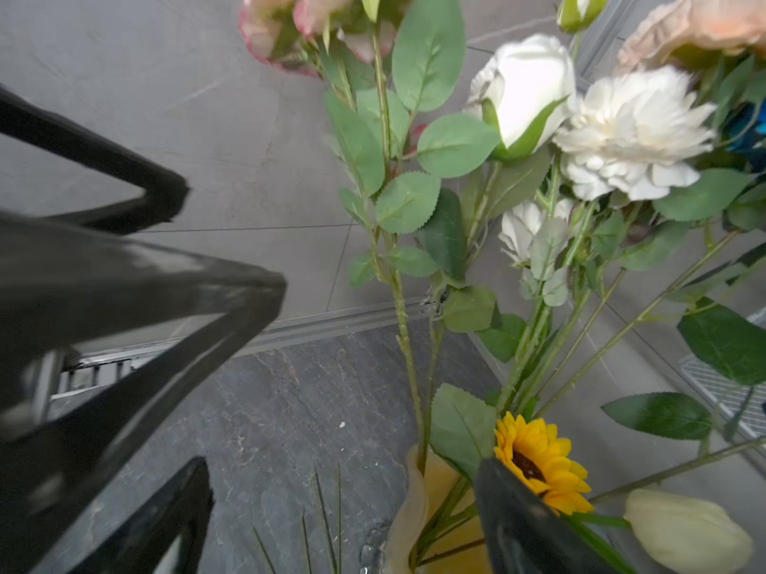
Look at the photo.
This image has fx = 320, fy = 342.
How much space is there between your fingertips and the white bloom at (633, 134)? roughly 19.9 cm
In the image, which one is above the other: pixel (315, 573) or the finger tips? the finger tips
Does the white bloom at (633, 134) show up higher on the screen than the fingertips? yes
